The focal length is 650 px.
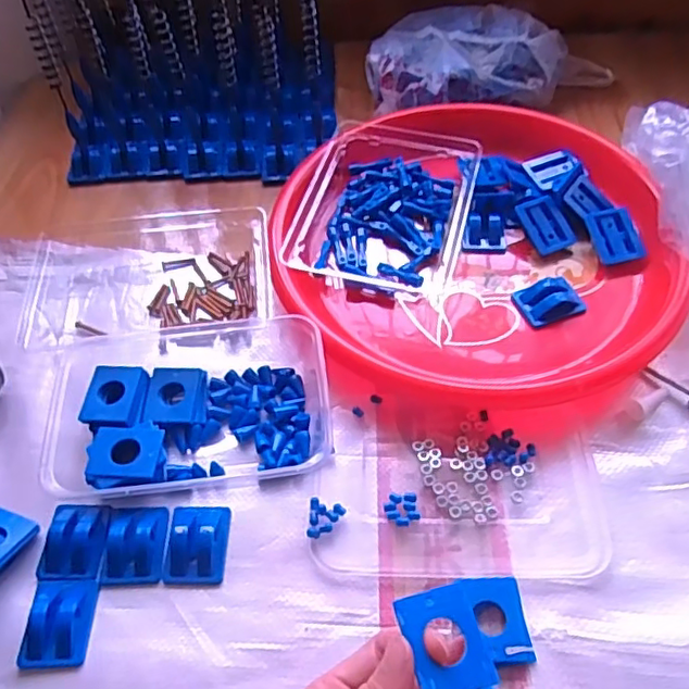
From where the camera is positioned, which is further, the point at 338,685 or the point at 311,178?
the point at 311,178

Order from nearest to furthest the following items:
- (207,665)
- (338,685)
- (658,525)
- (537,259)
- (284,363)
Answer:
1. (338,685)
2. (207,665)
3. (658,525)
4. (284,363)
5. (537,259)

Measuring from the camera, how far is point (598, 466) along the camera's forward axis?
39.5 cm

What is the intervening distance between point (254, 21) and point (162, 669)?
0.507 metres

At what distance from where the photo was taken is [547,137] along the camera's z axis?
1.789 ft

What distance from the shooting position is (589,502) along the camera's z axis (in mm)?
379

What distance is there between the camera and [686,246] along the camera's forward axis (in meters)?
0.435

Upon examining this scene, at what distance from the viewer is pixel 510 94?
59.4 centimetres

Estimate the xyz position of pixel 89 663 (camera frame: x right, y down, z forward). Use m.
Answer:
(-0.133, 0.167, 0.337)

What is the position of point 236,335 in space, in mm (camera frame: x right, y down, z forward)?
(-78, -7, 467)

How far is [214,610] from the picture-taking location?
1.158 ft

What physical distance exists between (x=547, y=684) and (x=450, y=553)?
0.258 feet

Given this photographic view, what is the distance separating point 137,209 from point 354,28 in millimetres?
328

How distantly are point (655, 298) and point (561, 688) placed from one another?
262 mm

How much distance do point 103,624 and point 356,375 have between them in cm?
20.8

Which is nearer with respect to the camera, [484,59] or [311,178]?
[311,178]

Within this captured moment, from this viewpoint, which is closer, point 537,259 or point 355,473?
point 355,473

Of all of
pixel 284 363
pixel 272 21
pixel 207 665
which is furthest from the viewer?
pixel 272 21

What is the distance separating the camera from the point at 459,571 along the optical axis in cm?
36.1

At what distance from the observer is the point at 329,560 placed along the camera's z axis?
36.7 cm

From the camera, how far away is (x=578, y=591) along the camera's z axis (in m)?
0.351

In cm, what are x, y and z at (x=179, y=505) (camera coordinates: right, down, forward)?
(-10.0, 9.8, 39.2)

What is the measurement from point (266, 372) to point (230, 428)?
46mm
